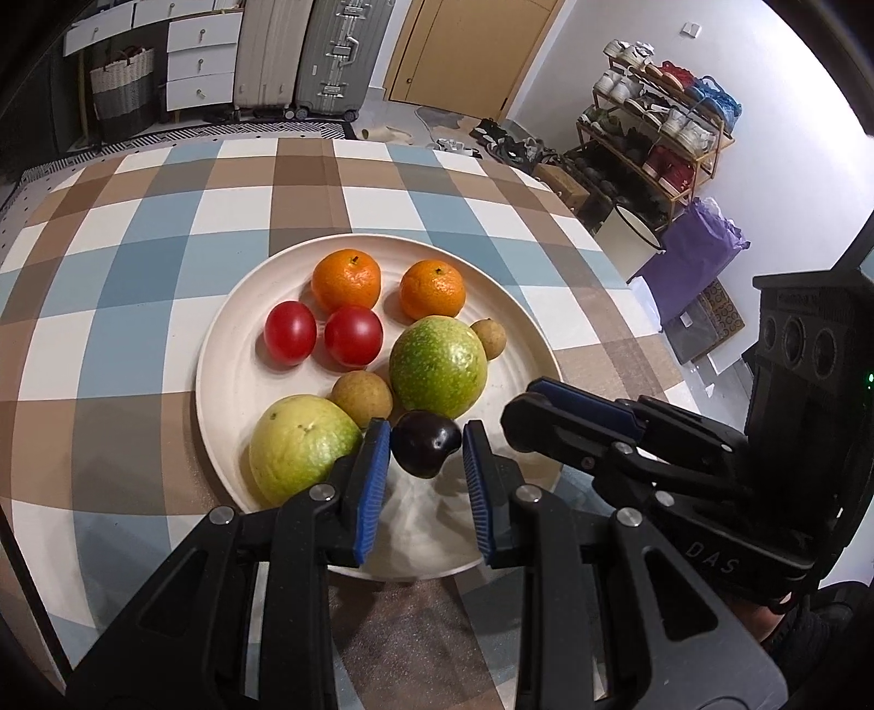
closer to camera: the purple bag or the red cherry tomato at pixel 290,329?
The red cherry tomato
